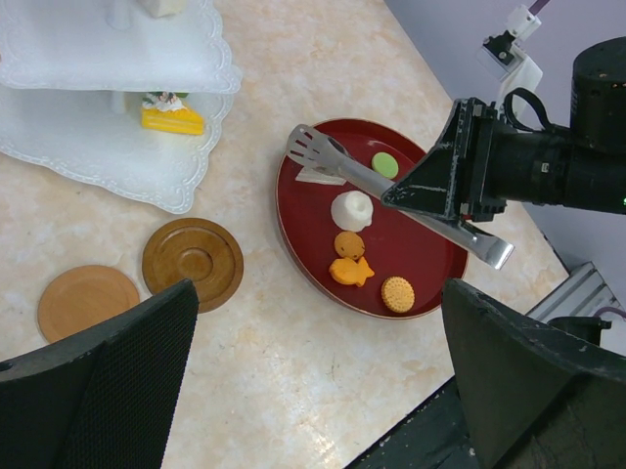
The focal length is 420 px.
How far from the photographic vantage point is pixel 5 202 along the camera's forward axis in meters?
0.428

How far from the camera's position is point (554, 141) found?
31.3 cm

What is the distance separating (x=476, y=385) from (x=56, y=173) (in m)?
0.485

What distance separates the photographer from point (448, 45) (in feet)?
2.688

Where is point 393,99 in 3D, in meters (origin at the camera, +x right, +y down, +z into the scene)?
(0.139, -0.234, 0.728)

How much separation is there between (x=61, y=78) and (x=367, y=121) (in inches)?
16.18

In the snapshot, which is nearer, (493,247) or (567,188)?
(567,188)

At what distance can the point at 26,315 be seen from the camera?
39.8 centimetres

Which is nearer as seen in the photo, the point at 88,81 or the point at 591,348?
the point at 591,348

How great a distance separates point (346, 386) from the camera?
1.617 ft

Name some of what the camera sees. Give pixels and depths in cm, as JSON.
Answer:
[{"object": "white stand", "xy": [73, 147], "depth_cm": 47.0}]

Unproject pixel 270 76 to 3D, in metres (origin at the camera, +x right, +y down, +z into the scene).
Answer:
(-0.064, -0.238, 0.635)

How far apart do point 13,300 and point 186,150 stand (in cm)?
24.2

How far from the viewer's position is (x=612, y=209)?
0.981ft

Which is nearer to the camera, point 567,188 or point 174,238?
point 567,188

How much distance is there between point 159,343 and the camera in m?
0.115

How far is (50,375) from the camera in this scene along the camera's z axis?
0.070 meters

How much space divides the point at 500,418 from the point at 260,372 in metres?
0.390
